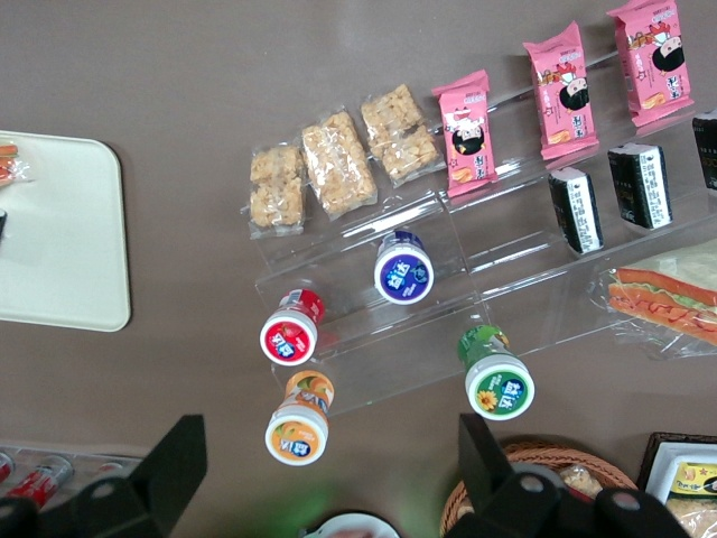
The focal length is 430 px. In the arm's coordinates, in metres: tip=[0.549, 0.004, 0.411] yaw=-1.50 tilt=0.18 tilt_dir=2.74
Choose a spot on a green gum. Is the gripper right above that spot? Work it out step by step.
Green gum: at (493, 370)
Going straight down, the gripper lands at: (382, 220)
Gap right in the image ≈ 0.099 m
Gap up in the image ≈ -0.086 m
Image right, in the arm's axes = (cos(yaw), sin(yaw)) = (cos(-1.50), sin(-1.50)) = (0.071, -0.997)
Image up, in the arm's axes = (-sin(yaw), cos(yaw)) = (0.997, 0.071)
Move = gap right × image right + gap up × image up = 0.099 × (0.071, -0.997) + (-0.086) × (0.997, 0.071) = (-0.079, -0.105) m
New position = tip + move = (0.549, 0.004) + (-0.079, -0.105) = (0.470, -0.101) m
Distance to move = √((-0.079)² + (-0.105)²) = 0.131 m
Lined up (within 0.02 m)? 0.131 ≥ 0.02, so no
